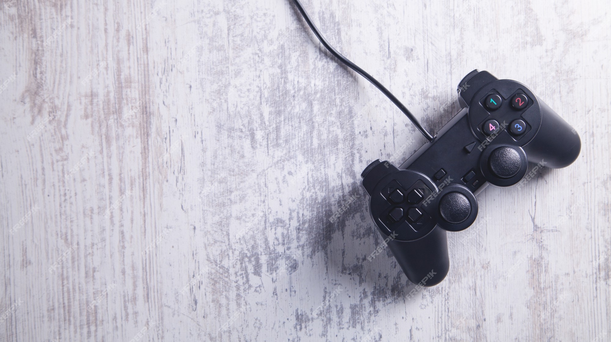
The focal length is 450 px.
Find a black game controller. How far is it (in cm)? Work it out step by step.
Pixel: (463, 170)
Edge pixels: (388, 242), (539, 99)
Apparent size = sqrt((539 - 388)^2 + (242 - 99)^2) = 208 px
Physical size: about 14.9 cm
Depth = focal length * physical size / apparent size = 450 * 14.9 / 208 = 32.2 cm
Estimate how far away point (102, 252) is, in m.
0.371
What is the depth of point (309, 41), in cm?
37.5
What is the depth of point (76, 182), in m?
0.372
